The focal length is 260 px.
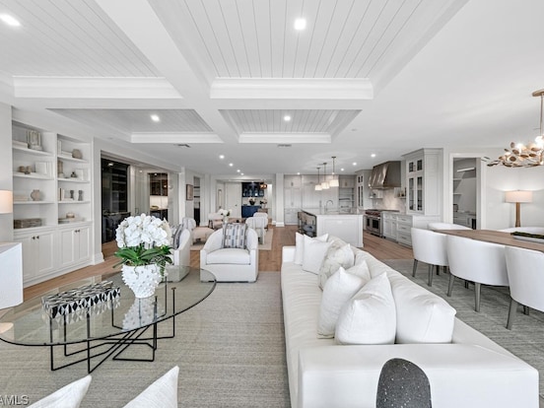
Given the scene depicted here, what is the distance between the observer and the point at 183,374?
187 cm

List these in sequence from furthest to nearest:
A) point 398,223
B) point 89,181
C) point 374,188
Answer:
point 374,188 > point 398,223 > point 89,181

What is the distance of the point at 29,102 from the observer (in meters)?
3.29

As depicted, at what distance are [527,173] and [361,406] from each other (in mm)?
7618

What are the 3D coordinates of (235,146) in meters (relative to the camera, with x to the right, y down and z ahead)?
(-0.83, -1.31, 5.77)

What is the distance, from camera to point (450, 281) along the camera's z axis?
129 inches

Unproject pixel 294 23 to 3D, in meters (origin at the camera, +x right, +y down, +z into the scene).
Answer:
(0.18, -1.42, 1.99)

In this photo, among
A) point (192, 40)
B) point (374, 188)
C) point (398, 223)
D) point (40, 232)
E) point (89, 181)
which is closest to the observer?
point (192, 40)

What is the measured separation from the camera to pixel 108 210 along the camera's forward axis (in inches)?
296

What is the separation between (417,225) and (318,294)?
17.2 ft

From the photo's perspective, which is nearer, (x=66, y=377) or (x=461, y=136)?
(x=66, y=377)

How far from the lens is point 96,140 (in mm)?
5064

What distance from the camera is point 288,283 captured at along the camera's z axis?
2.56 metres

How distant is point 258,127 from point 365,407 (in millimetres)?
4651

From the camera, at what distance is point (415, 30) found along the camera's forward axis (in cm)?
199

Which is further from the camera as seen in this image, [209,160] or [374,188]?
[374,188]

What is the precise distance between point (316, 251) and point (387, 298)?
1.59 meters

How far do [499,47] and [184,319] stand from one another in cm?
378

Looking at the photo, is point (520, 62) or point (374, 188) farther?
point (374, 188)

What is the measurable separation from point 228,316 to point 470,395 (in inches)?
87.4

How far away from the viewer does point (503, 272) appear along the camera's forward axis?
267cm

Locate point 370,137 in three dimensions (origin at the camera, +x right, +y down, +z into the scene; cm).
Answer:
(193, -131, 496)

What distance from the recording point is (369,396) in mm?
958
